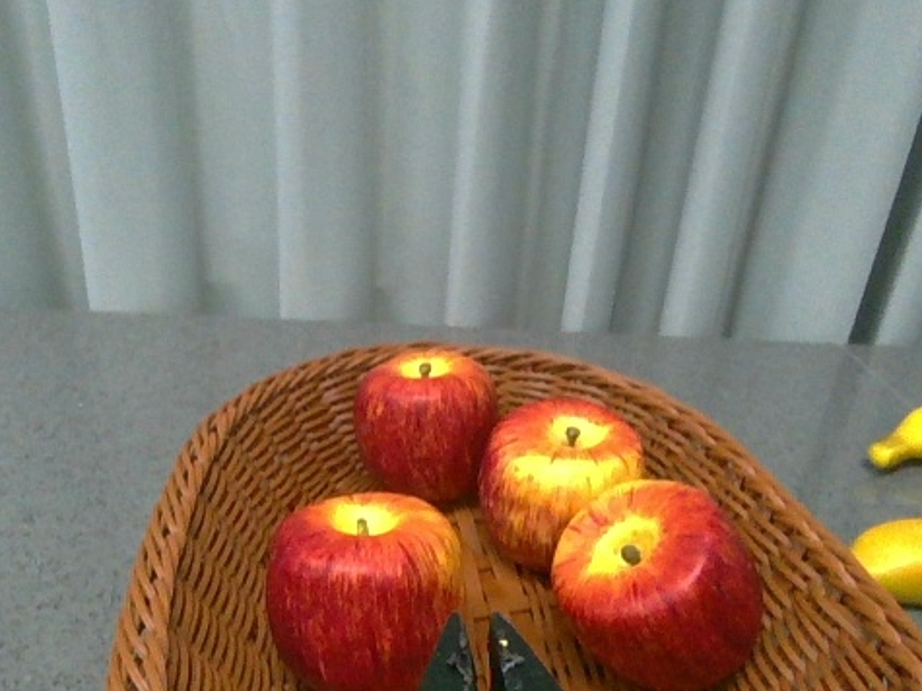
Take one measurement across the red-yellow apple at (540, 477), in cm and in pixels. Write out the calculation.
True span: about 7.3 cm
Edge pixels: (489, 532), (607, 408)
Span in pixels = sqrt((607 - 489)^2 + (532 - 408)^2) = 171 px
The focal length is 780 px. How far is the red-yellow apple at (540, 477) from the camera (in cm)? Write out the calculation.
Depth = focal length * true span / span in pixels = 780 * 7.3 / 171 = 33.3 cm
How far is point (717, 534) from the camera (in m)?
0.248
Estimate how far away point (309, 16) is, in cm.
54.4
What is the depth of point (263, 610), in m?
0.305
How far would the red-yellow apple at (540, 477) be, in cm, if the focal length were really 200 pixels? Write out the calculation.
Depth = focal length * true span / span in pixels = 200 * 7.3 / 171 = 8.5 cm
